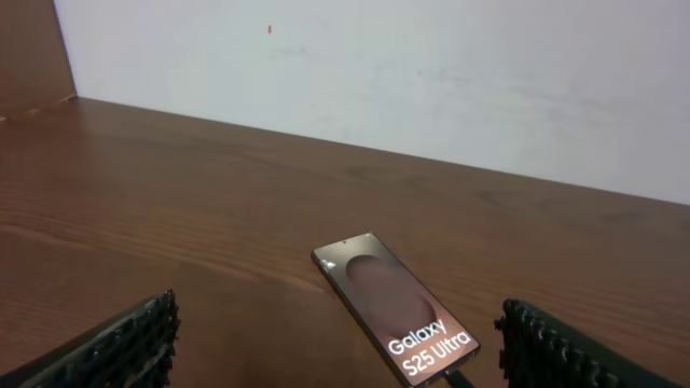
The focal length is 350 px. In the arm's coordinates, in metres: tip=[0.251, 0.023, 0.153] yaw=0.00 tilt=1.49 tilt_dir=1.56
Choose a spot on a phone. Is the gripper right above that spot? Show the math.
Phone: pixel (423, 341)
Where the gripper would land: below the picture
Offset right in the picture ≈ 0.087 m
Offset up in the picture ≈ 0.118 m
Picture right, in the arm's axes = (cos(yaw), sin(yaw)) = (cos(0.00), sin(0.00)) = (1.000, 0.000)
Picture up, in the arm's axes = (-sin(yaw), cos(yaw)) = (0.000, 1.000)
Move = offset right × picture right + offset up × picture up = 0.087 × (1.000, 0.000) + 0.118 × (0.000, 1.000) = (0.087, 0.118) m
Goal = tip + move = (0.251, 0.023) + (0.087, 0.118) = (0.338, 0.141) m
Length of the move = √(0.087² + 0.118²) = 0.147 m
Lined up (within 0.02 m)? 0.147 ≥ 0.02, so no
